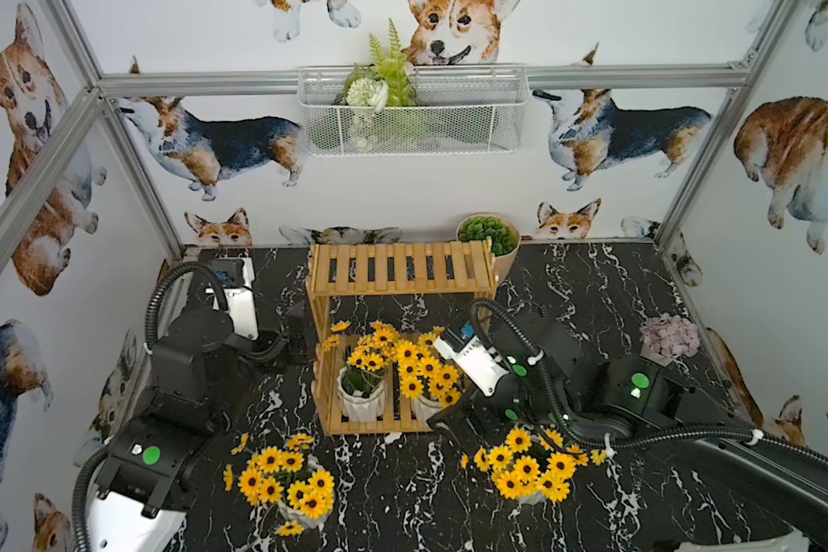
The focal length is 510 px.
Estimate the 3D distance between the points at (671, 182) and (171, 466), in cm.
114.5
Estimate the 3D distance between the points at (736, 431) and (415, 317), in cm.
71.9
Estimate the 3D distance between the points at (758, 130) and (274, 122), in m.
0.927
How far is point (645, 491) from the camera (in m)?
0.870
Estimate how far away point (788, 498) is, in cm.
42.6
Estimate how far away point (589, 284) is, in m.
1.163
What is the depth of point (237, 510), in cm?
85.1
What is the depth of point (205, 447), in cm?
45.8
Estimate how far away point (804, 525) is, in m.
0.436
